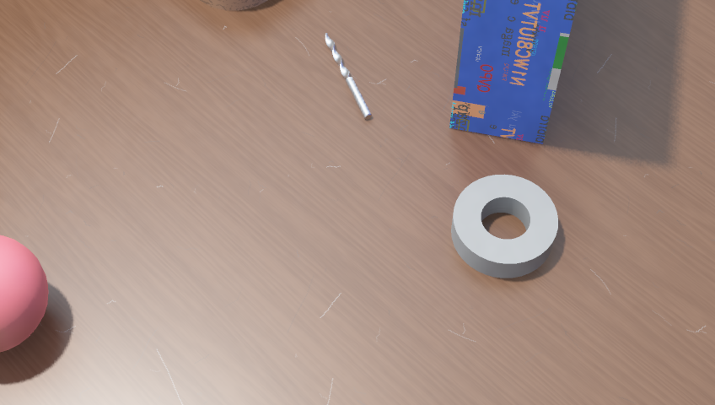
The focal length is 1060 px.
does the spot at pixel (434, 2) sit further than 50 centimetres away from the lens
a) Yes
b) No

a

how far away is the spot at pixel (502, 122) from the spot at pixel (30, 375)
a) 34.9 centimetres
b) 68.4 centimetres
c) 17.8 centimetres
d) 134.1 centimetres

a

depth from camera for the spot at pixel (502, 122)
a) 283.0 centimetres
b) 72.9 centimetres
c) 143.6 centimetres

b

